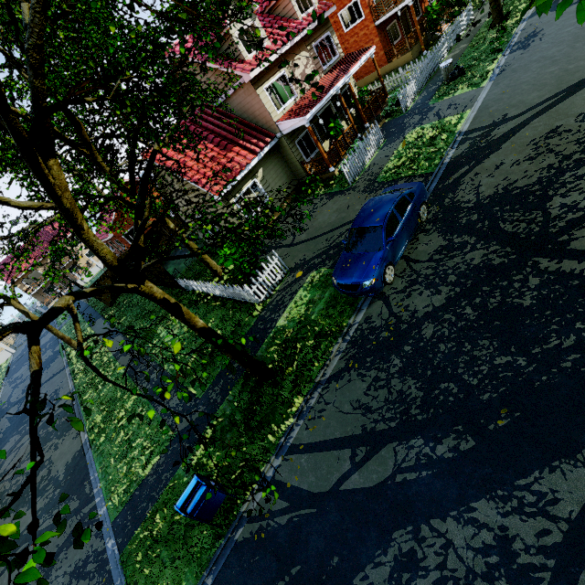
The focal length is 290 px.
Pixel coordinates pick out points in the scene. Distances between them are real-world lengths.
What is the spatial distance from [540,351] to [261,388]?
6597mm

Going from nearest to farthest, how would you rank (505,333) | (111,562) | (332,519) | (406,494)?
(406,494) → (332,519) → (505,333) → (111,562)

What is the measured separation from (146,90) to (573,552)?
9595mm

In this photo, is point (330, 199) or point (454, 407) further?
point (330, 199)

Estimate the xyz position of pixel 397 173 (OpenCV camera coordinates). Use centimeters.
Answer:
(462, -527, 1292)

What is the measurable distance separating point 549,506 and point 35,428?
611cm

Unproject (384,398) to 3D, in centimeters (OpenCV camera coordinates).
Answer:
(202, 235, 645)

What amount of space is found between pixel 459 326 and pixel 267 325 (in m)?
6.20

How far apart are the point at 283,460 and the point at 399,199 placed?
831 cm

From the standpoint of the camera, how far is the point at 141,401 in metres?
12.1

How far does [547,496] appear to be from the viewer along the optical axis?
4145mm

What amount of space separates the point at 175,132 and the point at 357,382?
708 cm

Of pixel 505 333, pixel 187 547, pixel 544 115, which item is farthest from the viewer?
pixel 544 115

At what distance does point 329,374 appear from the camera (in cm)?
777

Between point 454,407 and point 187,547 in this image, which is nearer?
point 454,407

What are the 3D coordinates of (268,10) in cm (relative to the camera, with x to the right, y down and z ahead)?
(-138, -1607, 1667)

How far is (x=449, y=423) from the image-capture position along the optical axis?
17.8 feet

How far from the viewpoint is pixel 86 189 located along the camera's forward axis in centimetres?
755

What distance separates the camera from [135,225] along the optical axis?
6.24 meters

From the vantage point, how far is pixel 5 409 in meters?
23.7

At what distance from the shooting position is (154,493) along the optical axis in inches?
330

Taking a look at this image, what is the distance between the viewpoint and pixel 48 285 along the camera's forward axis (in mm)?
51062

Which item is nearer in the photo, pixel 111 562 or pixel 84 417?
pixel 111 562
